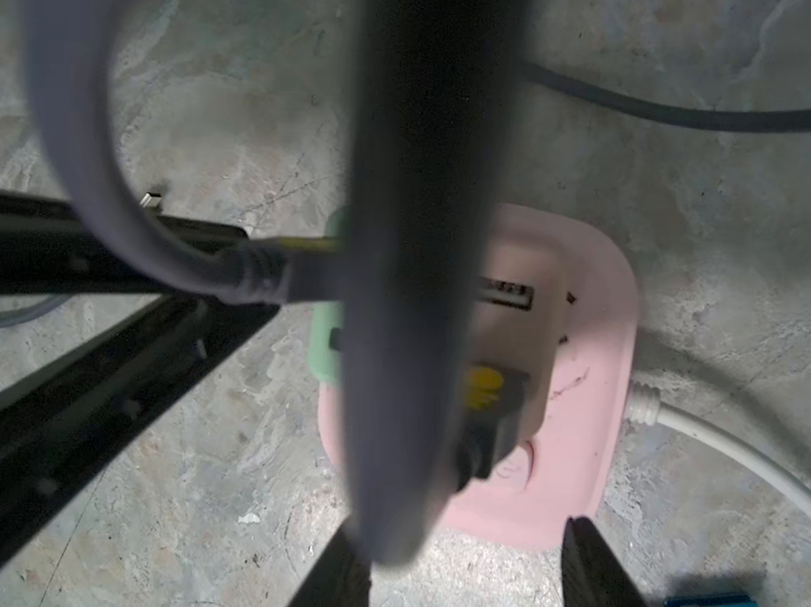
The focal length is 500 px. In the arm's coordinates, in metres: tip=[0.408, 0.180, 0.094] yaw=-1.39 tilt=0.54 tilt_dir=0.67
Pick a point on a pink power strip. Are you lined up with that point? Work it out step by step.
Pink power strip: at (546, 483)
Going straight down, the gripper lands at: (511, 450)
Offset right in the picture ~ 0.010 m
Offset up in the picture ~ -0.010 m
Picture right, in the arm's axes = (cos(yaw), sin(yaw)) = (cos(-1.39), sin(-1.39)) = (0.180, -0.984)
Picture up, in the arm's axes = (-sin(yaw), cos(yaw)) = (0.984, 0.180)
Move = offset right * picture right + offset up * picture up = 0.010 * (0.180, -0.984) + (-0.010) * (0.984, 0.180) = (-0.008, -0.012) m
Target = tip + move = (0.408, 0.180) + (-0.008, -0.012) = (0.400, 0.168) m
Distance to move = sqrt((-0.008)**2 + (-0.012)**2) = 0.014 m
Lined up (within 0.02 m)? 0.014 < 0.02, so yes
